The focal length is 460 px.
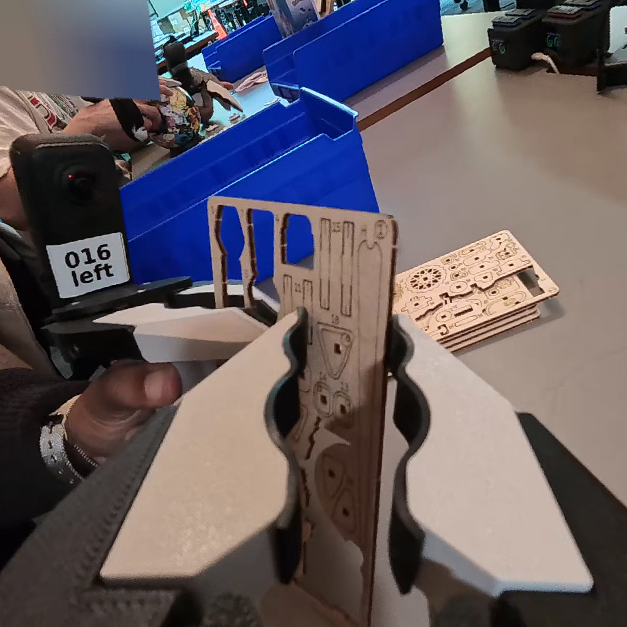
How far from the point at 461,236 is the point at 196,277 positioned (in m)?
0.250

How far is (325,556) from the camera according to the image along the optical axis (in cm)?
15.9

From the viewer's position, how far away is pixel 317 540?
6.27 inches

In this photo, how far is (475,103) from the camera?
24.05 inches

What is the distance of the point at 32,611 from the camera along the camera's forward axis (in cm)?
5.9

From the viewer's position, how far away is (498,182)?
44.0 cm

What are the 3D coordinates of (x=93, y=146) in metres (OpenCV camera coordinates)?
(-0.110, -0.082, 0.254)

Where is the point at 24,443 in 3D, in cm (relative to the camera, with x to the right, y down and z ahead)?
(-18.0, 8.5, 29.9)

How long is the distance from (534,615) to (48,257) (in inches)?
10.62

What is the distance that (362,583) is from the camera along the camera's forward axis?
0.153 m

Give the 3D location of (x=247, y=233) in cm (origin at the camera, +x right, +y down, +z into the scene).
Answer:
(-2.3, -2.7, 17.3)

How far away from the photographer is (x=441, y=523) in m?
0.066

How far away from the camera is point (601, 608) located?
0.176ft

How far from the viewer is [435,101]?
675 millimetres
